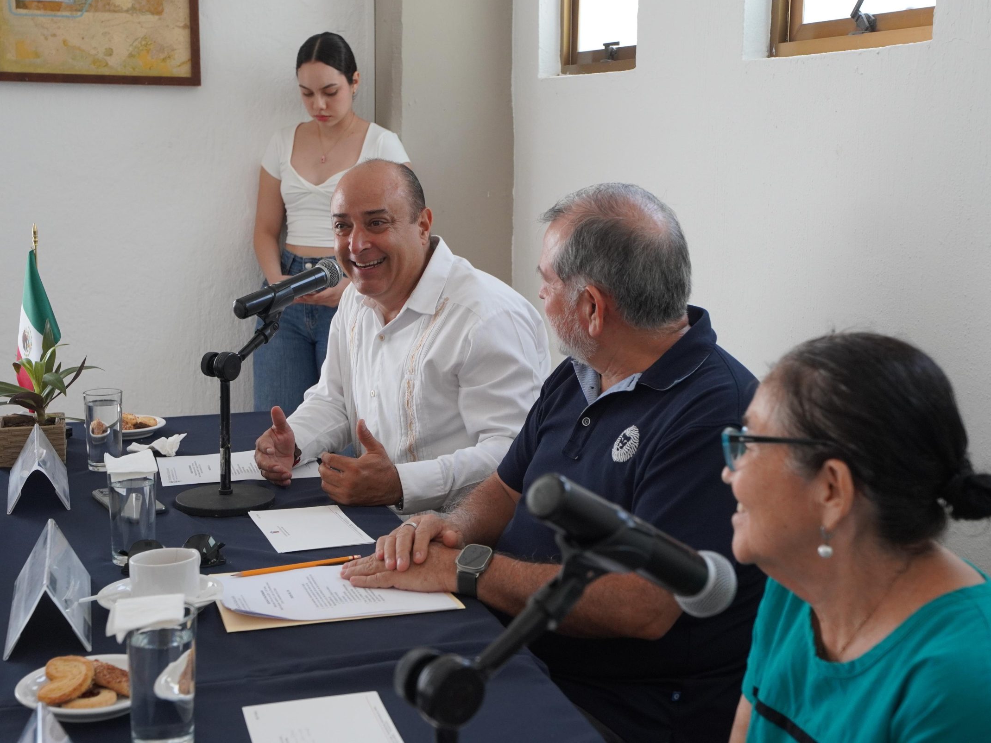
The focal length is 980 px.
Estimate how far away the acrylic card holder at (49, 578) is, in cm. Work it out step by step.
Opposite edges: (53, 519), (6, 659)
Physical size ~ 19.8 cm
Size in pixels = sqrt((53 - 6)**2 + (659 - 519)**2) = 148 px
Distance = focal length * physical size / size in pixels = 980 * 19.8 / 148 = 131.1 cm
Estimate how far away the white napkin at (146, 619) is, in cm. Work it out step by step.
Opposite edges: (106, 624), (184, 602)
Physical size ~ 8.2 cm
Size in pixels = sqrt((184 - 106)**2 + (624 - 602)**2) = 81 px
Distance = focal length * physical size / size in pixels = 980 * 8.2 / 81 = 99.2 cm
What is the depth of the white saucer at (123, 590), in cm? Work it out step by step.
Opposite edges: (90, 596), (220, 596)
Physical size ~ 18.4 cm
Size in pixels = 220 - 90 = 130 px
Distance = focal length * physical size / size in pixels = 980 * 18.4 / 130 = 138.7 cm
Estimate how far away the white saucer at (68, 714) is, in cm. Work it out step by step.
Opposite edges: (16, 685), (127, 669)
Physical size ~ 12.4 cm
Size in pixels = sqrt((127 - 16)**2 + (685 - 669)**2) = 112 px
Distance = focal length * physical size / size in pixels = 980 * 12.4 / 112 = 108.5 cm
